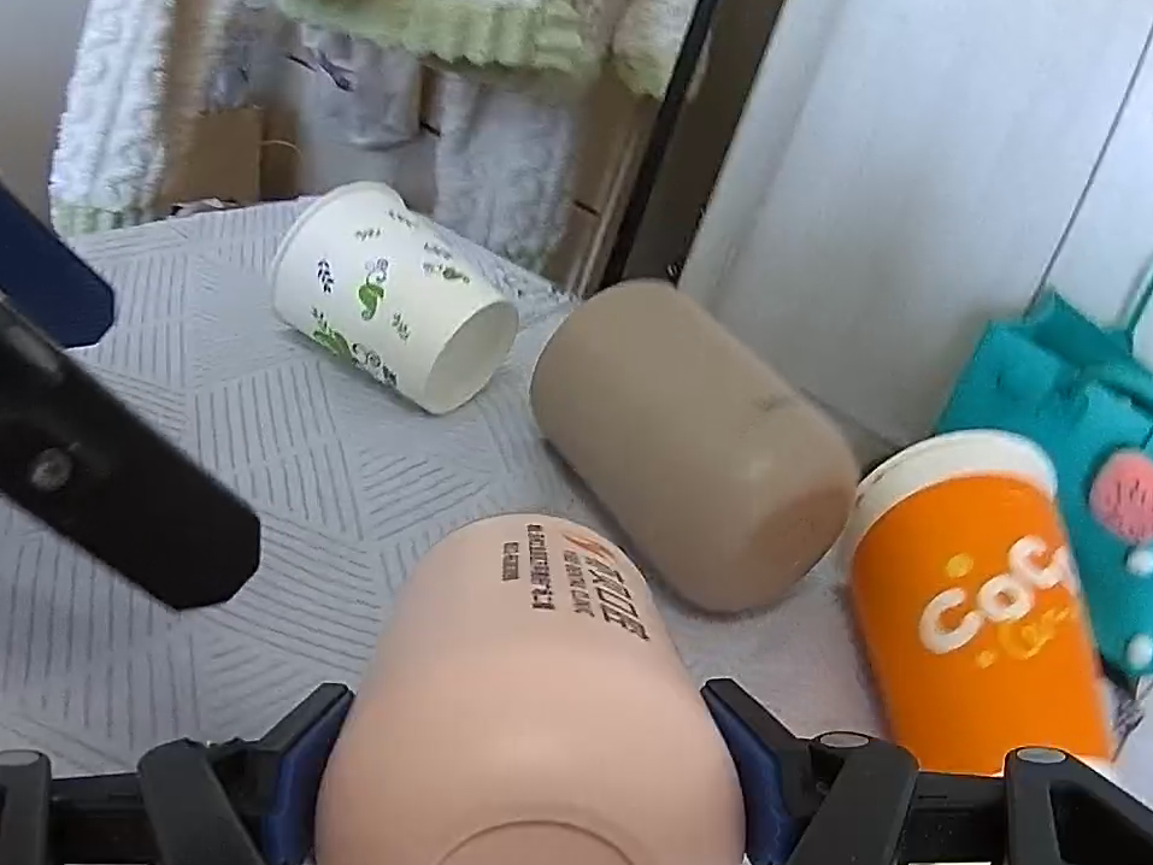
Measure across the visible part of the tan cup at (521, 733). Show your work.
Physical span ≈ 4.6 cm
Edges: (342, 733), (716, 733)
Apparent span = 716 − 342 = 374 px
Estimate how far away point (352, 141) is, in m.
1.316
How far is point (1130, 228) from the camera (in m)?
0.683
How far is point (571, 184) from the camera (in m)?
1.048
